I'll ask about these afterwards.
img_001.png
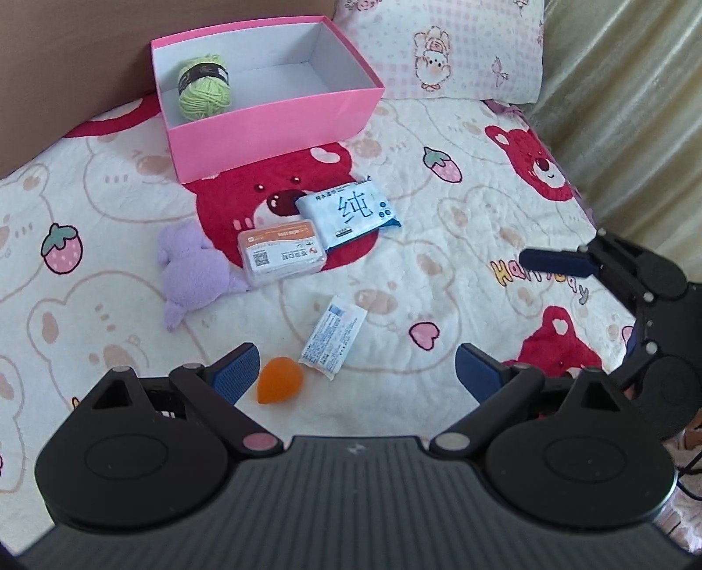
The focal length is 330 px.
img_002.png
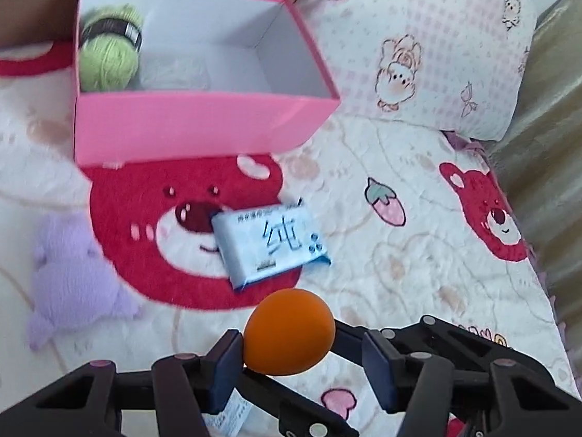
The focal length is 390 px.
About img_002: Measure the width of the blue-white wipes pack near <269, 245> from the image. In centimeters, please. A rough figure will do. Best guess: 7 centimeters.
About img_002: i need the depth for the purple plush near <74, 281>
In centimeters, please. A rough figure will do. I'd estimate 27 centimeters.
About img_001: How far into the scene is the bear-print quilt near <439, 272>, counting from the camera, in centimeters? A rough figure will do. Around 44 centimeters.
